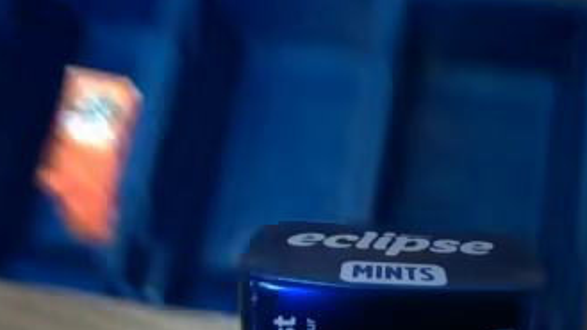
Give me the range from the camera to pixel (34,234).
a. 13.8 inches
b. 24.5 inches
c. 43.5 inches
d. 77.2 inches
a
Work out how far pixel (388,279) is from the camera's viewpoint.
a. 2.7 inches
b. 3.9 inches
a
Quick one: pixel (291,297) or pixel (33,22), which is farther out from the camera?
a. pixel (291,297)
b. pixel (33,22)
b
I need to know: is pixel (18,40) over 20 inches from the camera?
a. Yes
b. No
b
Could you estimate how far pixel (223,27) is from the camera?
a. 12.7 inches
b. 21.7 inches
a
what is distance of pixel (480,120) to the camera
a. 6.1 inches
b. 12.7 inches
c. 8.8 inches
b
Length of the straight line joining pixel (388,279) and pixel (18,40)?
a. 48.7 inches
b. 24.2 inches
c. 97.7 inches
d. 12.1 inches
d
